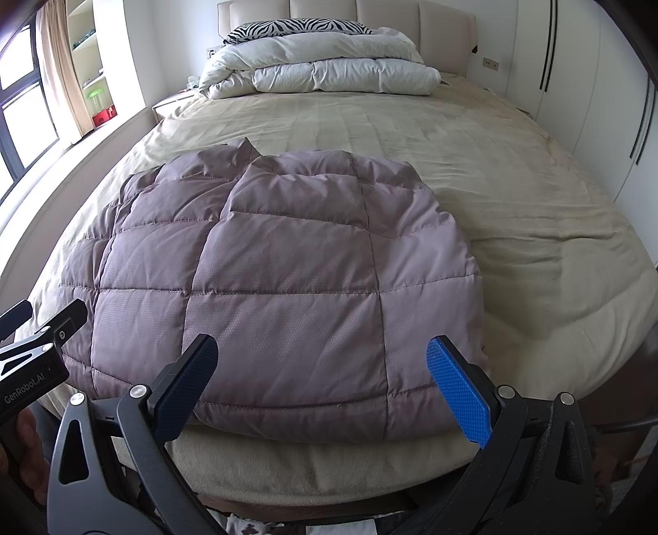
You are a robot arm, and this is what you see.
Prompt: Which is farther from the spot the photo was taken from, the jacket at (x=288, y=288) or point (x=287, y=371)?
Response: the jacket at (x=288, y=288)

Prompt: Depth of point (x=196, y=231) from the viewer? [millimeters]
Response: 220 millimeters

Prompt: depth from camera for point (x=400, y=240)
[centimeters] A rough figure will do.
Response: 22 centimeters

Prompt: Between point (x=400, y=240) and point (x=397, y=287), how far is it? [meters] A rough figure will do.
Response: 0.06 meters

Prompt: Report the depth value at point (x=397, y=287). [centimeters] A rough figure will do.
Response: 18 centimeters

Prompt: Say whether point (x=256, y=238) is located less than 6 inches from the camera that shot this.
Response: no

